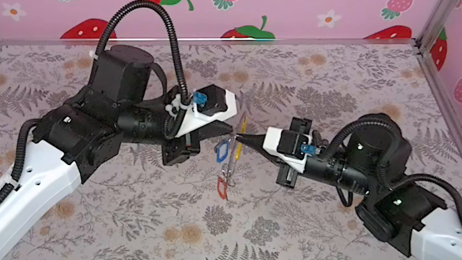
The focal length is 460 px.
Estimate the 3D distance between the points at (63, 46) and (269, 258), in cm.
75.0
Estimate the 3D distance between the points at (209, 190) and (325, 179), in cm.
37.0
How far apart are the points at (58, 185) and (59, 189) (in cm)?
0.7
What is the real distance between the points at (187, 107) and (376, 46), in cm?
86.3
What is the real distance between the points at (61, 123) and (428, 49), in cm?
111.2
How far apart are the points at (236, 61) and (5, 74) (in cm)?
59.7
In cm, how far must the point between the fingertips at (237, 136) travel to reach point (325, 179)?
14.1
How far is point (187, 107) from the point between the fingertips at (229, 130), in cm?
14.5
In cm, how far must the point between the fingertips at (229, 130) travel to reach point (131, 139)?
16.1
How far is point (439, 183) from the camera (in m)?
0.609
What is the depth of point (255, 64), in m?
1.197
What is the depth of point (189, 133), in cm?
61.3
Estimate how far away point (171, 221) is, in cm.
92.7
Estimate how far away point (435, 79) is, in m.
1.223
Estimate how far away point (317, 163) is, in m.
0.640
